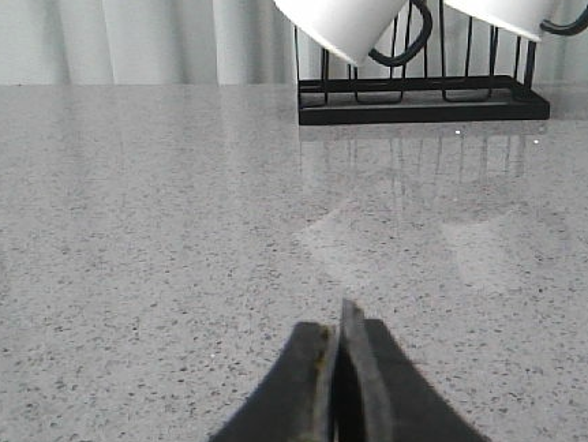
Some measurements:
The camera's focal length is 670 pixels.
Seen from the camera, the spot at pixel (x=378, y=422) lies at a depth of 3.3 in.
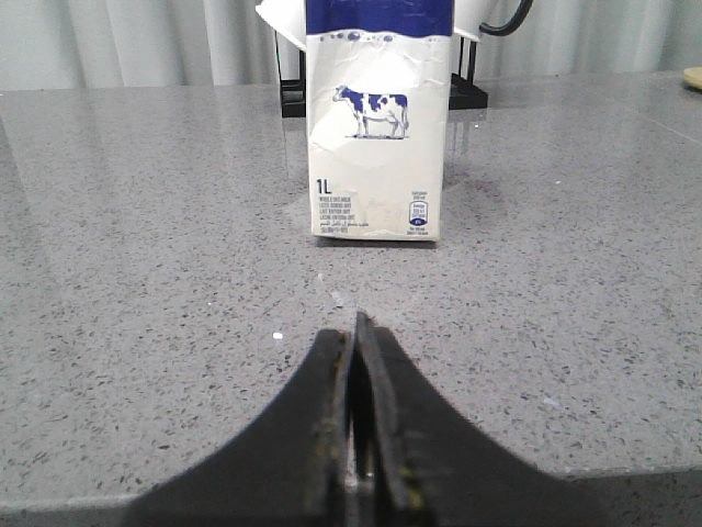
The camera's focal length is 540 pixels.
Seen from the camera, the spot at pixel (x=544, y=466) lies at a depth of 6.9 in.
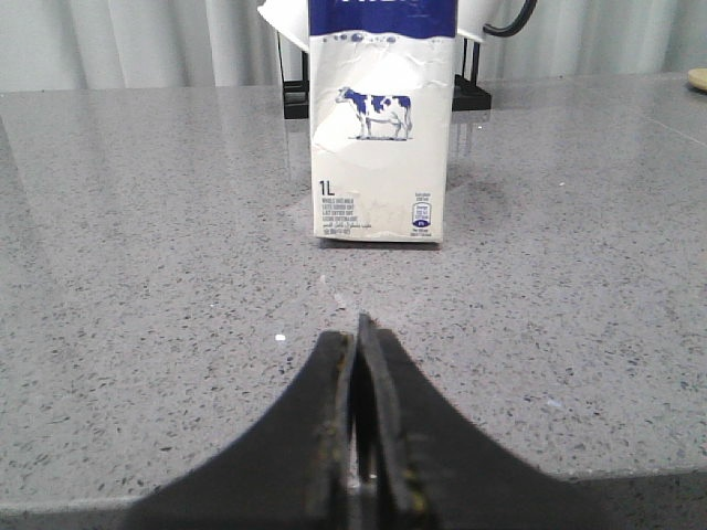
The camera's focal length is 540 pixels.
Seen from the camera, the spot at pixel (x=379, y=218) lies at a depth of 11.8 in.
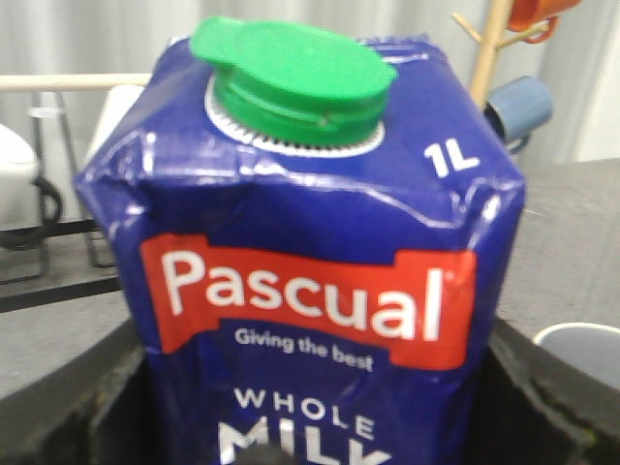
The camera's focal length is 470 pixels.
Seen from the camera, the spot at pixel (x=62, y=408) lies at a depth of 2.5 in.
